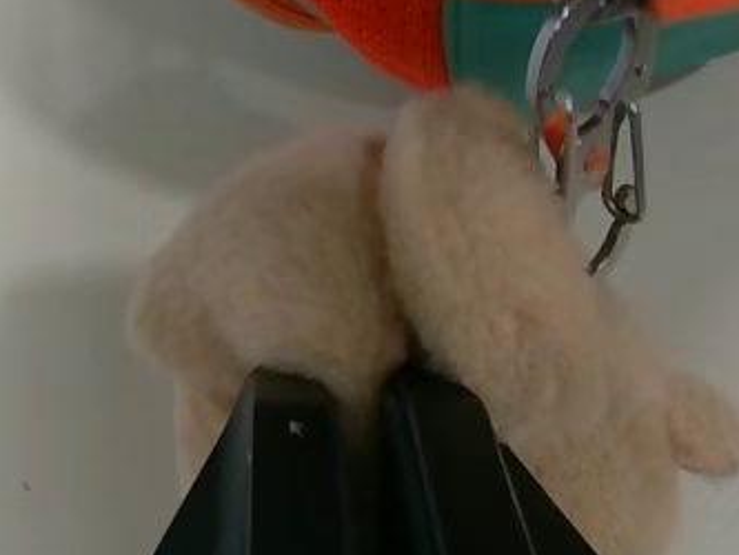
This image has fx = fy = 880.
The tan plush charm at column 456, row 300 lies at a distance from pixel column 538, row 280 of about 9 mm.
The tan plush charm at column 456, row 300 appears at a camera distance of 84 mm.
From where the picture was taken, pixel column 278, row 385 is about 79 mm away.
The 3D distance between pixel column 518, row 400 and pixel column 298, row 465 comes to 27 mm.
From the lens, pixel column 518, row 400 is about 87 mm away.
